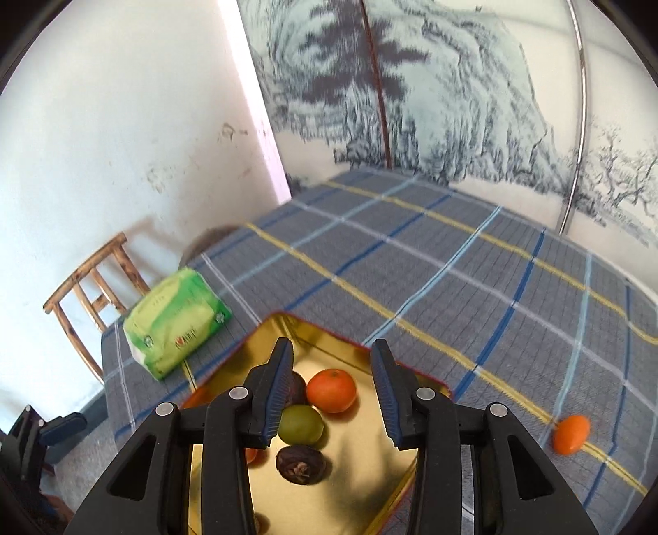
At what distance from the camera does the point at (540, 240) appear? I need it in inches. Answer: The distance between the lens and the point at (540, 240) is 12.3 in.
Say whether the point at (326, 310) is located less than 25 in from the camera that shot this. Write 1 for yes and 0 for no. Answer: 1
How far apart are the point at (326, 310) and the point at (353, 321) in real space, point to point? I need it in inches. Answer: Taking depth into account, the point at (326, 310) and the point at (353, 321) are 1.4 in apart.
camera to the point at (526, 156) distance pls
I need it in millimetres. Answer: The point at (526, 156) is at a depth of 375 mm.
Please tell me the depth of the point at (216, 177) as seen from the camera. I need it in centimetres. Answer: Seen from the camera, the point at (216, 177) lies at a depth of 86.6 cm.
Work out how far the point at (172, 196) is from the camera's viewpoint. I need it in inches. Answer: The distance between the lens and the point at (172, 196) is 30.4 in.
